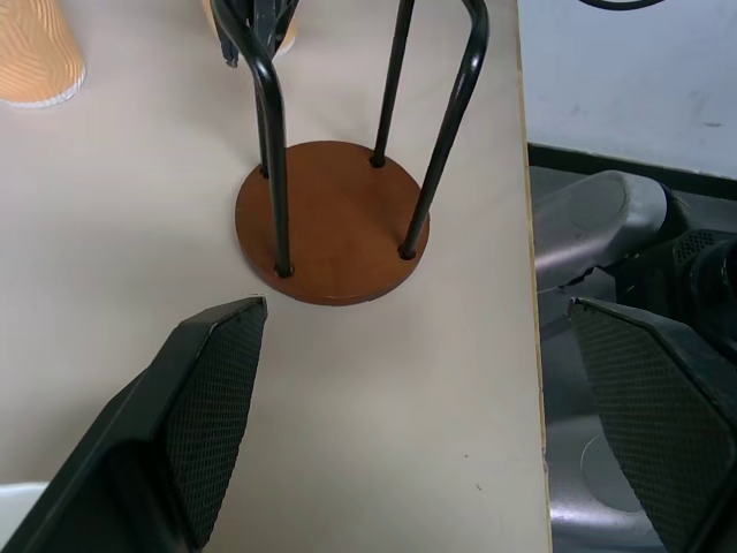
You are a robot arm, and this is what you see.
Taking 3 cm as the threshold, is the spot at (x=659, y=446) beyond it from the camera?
Yes.
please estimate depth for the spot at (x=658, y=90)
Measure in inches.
It's about 35.9 in away.
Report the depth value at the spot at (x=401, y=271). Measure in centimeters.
Roughly 23.8 cm.
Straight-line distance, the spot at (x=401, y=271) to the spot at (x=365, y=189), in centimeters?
Best guess: 5.4 cm.
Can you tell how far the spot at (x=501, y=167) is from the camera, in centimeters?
It's 28.3 cm away.
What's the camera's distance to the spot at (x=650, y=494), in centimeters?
Approximately 7.5 cm.
